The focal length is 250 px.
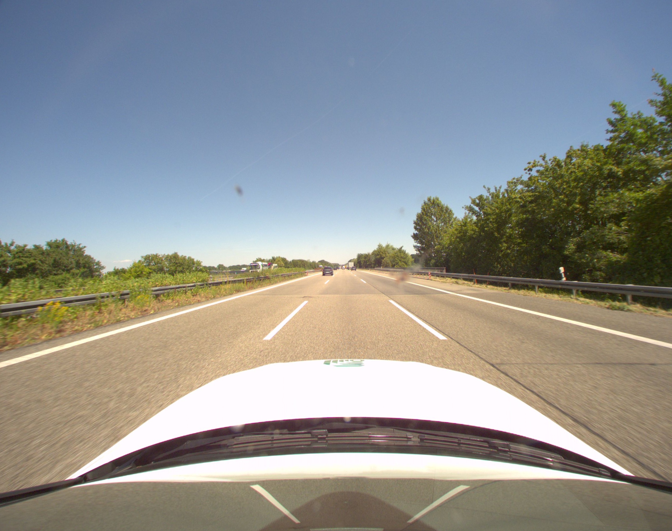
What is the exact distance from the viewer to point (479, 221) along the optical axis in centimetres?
2240

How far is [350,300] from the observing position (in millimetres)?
11532

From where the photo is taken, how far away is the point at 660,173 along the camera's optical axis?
356 inches

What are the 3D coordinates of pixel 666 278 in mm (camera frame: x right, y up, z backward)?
(11847, -515, -9130)

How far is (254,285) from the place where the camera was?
20.4 metres

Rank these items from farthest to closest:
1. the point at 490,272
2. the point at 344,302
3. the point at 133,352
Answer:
the point at 490,272 > the point at 344,302 > the point at 133,352

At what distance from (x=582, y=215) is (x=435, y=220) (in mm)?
24617

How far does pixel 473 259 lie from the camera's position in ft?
76.4

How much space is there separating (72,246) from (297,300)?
3904 centimetres

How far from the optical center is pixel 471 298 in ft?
37.4

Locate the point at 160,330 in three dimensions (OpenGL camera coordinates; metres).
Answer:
(-4.53, -1.65, -6.31)

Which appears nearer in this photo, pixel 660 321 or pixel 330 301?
pixel 660 321

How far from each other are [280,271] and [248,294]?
2023cm

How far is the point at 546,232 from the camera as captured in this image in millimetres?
15506

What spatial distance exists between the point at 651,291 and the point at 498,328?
593cm

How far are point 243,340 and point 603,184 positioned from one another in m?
18.2

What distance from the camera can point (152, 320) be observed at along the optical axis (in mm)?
7474

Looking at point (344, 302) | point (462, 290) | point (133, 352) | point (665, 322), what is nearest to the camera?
point (133, 352)

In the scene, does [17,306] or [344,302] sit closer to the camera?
[17,306]

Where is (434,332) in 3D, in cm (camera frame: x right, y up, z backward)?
(213, -154, -572)

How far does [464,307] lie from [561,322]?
2.76 meters

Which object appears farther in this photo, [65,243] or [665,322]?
[65,243]

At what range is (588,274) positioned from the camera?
13.5 m
